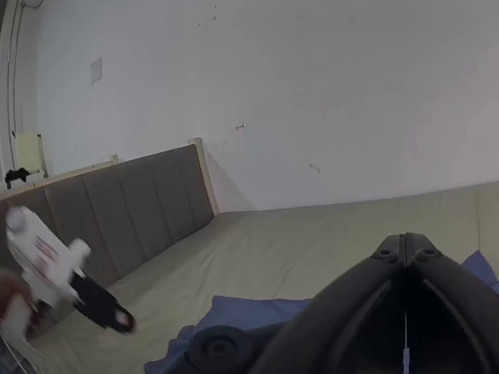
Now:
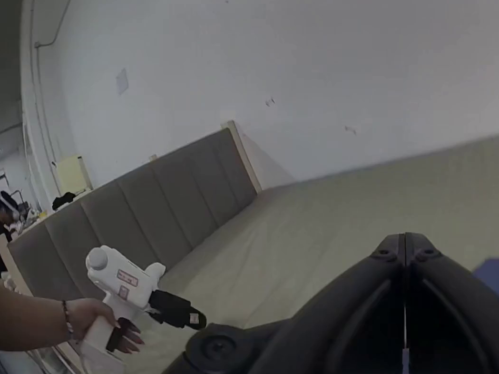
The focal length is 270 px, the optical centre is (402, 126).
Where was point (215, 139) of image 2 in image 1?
[180, 154]
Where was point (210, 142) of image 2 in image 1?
[175, 155]
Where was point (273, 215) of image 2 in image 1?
[231, 239]
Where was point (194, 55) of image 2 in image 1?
[173, 65]
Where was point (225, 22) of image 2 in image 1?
[209, 39]
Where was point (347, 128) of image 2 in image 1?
[312, 165]
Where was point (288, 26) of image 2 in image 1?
[270, 57]
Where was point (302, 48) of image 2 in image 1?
[280, 81]
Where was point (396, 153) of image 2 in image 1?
[356, 195]
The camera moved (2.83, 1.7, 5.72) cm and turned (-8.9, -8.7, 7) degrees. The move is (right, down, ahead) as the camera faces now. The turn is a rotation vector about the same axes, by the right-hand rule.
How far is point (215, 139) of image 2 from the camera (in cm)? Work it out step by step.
Match in image 1: (180, 154)
Lens distortion: too large to triangulate
Depth ≈ 103.1 cm
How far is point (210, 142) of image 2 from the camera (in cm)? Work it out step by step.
Match in image 1: (175, 155)
Lens distortion: too large to triangulate
Depth ≈ 99.7 cm
